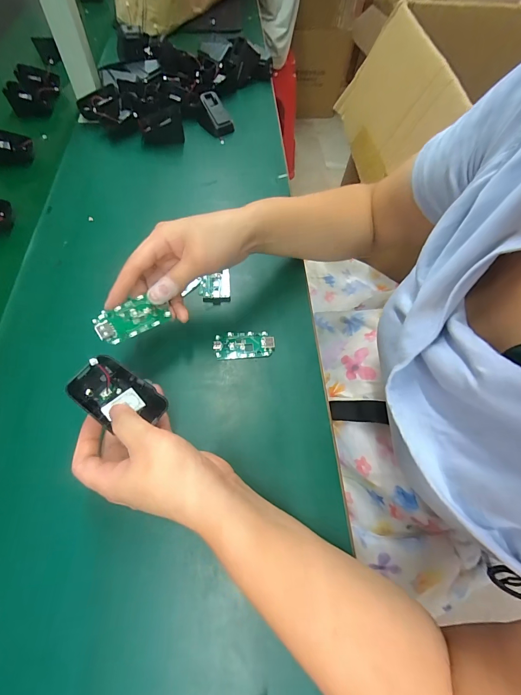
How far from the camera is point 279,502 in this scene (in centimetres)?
27.1

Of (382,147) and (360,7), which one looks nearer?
(382,147)

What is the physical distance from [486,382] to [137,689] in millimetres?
297

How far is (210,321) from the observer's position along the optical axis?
14.41 inches

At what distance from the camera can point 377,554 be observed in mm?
330

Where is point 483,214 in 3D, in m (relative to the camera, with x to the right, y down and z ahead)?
(0.144, -0.086, 0.219)

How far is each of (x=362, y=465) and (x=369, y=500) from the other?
5.6 cm

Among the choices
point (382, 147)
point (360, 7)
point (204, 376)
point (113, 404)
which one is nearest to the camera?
point (113, 404)

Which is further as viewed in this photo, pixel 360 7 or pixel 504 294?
pixel 360 7

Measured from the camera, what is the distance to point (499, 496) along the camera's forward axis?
163 mm

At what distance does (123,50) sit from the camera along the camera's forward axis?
55.1 cm

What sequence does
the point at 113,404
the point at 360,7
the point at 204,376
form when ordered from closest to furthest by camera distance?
the point at 113,404, the point at 204,376, the point at 360,7

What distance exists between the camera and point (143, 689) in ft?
0.708

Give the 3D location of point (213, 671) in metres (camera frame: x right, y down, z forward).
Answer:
(-0.034, 0.224, 0.224)

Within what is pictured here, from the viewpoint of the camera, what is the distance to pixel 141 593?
0.247 m

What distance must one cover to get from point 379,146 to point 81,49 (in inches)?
19.24

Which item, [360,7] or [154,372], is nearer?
[154,372]

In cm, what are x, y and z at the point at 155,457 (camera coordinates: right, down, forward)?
(-6.6, 6.8, 19.9)

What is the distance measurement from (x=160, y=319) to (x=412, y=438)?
8.78 inches

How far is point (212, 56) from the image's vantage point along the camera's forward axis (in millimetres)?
617

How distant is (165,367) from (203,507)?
179mm

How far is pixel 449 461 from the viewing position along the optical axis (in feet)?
0.665

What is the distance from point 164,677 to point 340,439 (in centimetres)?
24.7
